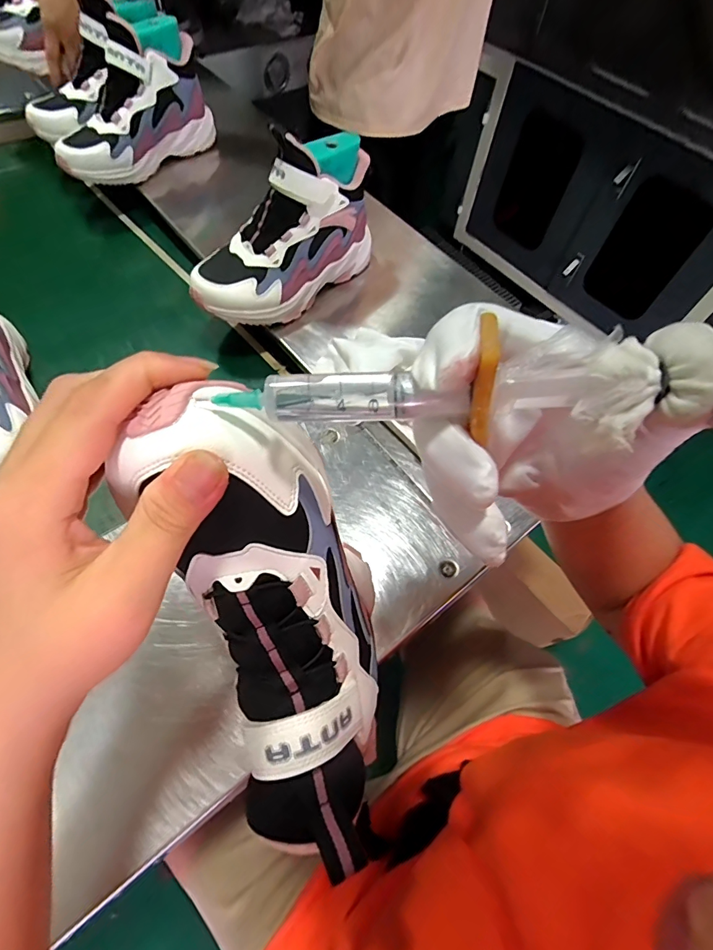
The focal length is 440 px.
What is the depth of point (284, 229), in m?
0.463
